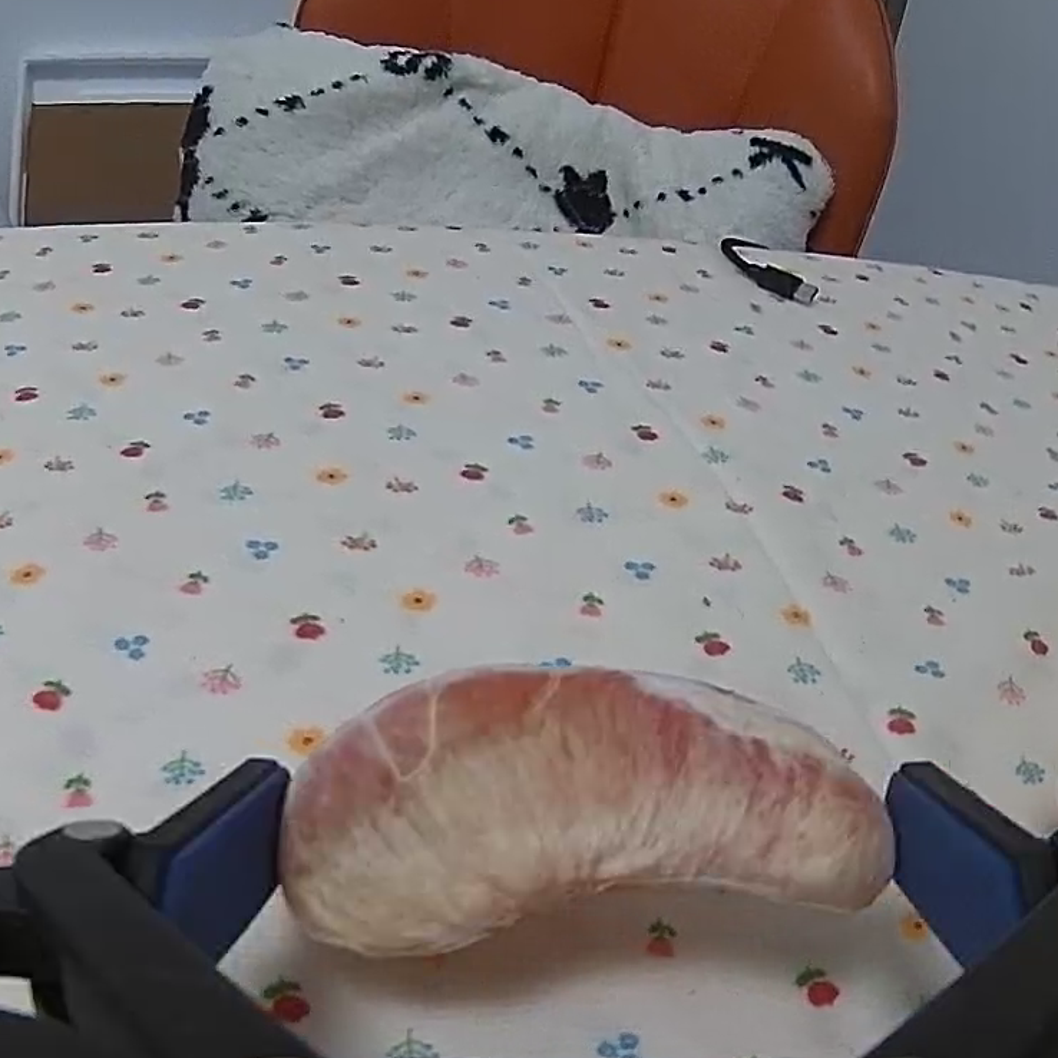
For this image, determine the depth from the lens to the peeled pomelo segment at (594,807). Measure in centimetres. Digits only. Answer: 14
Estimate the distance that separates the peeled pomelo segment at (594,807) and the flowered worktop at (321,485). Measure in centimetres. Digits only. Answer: 15
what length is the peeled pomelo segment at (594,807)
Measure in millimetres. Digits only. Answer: 81
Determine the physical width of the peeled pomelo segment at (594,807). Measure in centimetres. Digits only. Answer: 3
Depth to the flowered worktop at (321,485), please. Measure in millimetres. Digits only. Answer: 263
